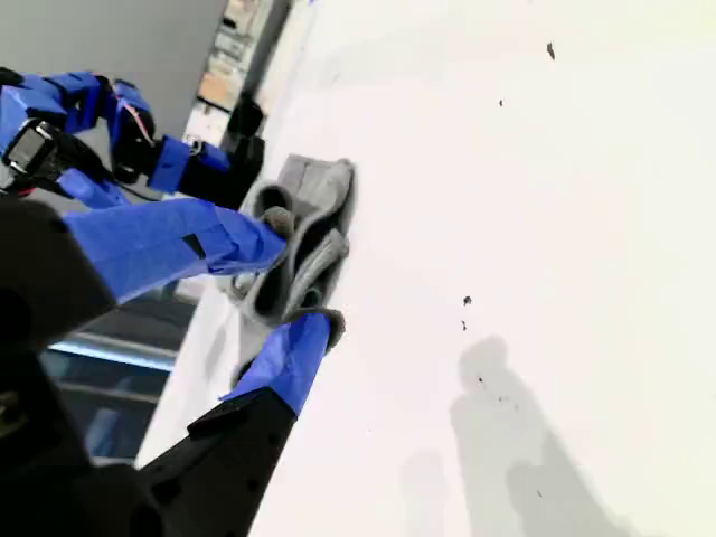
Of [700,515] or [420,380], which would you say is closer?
[700,515]

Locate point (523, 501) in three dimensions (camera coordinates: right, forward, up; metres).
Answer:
(0.039, 0.124, -0.057)

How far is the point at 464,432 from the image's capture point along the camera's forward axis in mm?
149

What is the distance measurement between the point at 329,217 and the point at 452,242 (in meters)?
0.131

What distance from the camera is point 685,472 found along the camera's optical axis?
9.7cm

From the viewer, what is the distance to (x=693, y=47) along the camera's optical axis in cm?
13.4

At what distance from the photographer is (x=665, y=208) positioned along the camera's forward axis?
12.2 centimetres

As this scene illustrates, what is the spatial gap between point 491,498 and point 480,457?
11 millimetres

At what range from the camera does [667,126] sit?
0.427 feet

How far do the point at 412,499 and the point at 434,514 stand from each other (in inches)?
0.45

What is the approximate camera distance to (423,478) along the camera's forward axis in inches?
6.17

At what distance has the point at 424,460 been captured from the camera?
159 mm

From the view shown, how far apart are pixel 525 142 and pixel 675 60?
4.9cm

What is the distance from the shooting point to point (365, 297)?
9.15 inches

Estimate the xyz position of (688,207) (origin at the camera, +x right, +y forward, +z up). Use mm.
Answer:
(75, 117, 14)

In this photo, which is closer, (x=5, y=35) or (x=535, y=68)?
(x=535, y=68)

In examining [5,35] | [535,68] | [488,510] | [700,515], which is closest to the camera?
[700,515]
